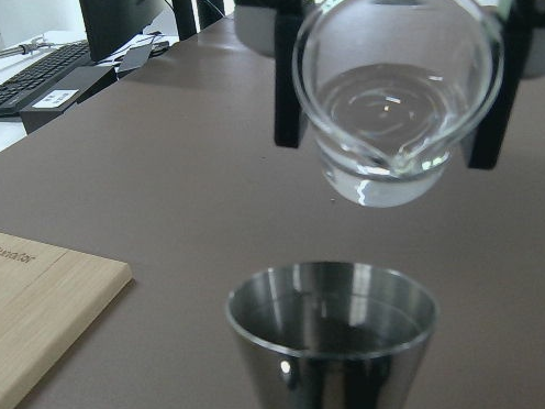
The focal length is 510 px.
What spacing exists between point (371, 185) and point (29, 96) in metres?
1.079

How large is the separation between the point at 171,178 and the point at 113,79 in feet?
1.856

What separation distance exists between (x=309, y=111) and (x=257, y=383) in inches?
2.67

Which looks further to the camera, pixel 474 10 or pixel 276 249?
pixel 276 249

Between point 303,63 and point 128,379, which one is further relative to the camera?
point 128,379

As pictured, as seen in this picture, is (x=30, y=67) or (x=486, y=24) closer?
(x=486, y=24)

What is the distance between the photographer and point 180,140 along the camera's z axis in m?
0.669

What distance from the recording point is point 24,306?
404mm

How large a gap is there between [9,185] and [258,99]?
358mm

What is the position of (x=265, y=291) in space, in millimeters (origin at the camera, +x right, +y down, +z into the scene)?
(-2, 20, 120)

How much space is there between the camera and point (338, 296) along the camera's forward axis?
0.125 m

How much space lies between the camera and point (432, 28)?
12.4 centimetres

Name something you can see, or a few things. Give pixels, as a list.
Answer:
- glass [396, 102]

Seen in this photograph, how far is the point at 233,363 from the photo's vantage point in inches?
14.33

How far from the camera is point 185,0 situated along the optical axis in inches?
42.03

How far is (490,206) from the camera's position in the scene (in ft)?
1.645

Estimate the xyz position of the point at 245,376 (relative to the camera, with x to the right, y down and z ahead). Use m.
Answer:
(-0.019, 0.119, 0.355)

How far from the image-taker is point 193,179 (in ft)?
1.913
